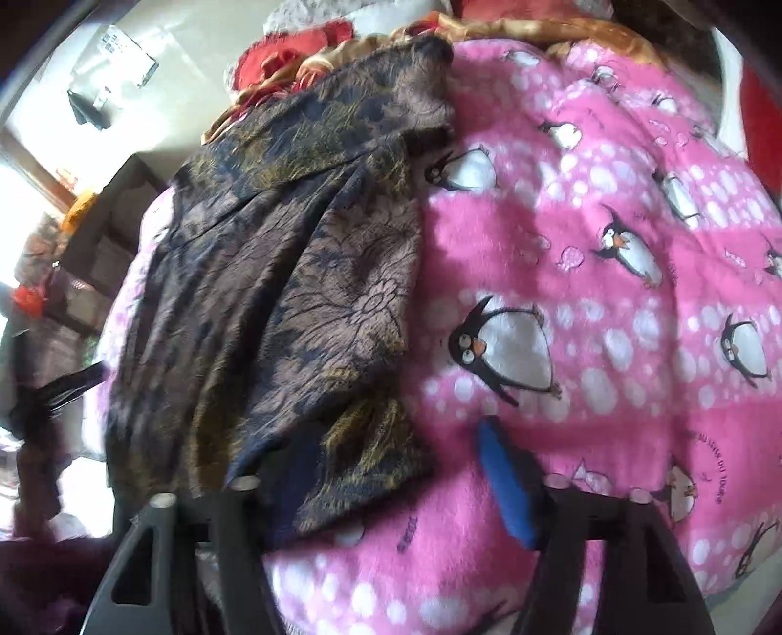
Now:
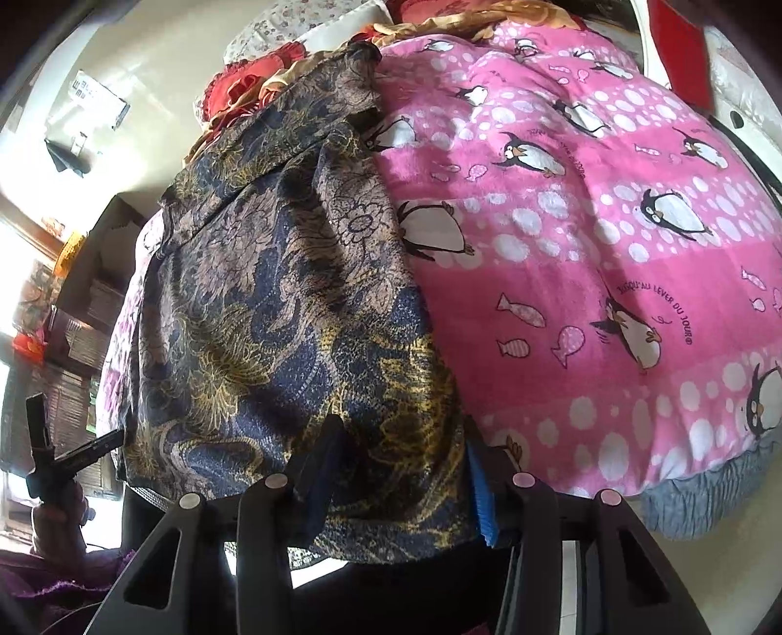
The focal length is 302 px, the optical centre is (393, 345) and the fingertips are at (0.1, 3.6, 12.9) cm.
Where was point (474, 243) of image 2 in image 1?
[563, 380]
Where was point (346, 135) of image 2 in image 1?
[394, 155]
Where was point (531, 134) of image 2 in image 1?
[635, 217]
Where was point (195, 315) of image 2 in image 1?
[191, 347]
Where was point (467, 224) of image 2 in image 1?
[558, 347]
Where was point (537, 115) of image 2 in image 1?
[639, 189]
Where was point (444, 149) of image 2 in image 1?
[529, 207]
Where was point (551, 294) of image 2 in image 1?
[626, 461]
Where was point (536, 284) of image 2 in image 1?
[616, 447]
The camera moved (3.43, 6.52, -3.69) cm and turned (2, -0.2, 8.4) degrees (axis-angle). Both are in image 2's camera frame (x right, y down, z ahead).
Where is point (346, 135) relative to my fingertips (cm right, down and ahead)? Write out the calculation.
Same point in image 1: (394, 155)
Lens distortion: too large to triangulate
Depth ≈ 22.4 cm
Right of the camera ≈ -4.3 cm
Down from the camera ≈ -19.3 cm
From the fingertips = (right, down, depth) - fingertips = (-4.3, -19.3, 22.4) - (0.1, 3.6, 12.9) = (-4.4, -22.9, 9.5) cm
If I closed now, would that point be between the fingertips? no
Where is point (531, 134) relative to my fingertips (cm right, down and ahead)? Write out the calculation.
Same point in image 1: (635, 217)
Lens distortion: too large to triangulate
Depth ≈ 17.3 cm
Right of the camera ≈ 10.8 cm
Down from the camera ≈ -16.5 cm
From the fingertips = (right, down, depth) - fingertips = (10.8, -16.5, 17.3) - (0.1, 3.6, 12.9) = (10.7, -20.1, 4.4) cm
If I closed now, would that point be between the fingertips? no
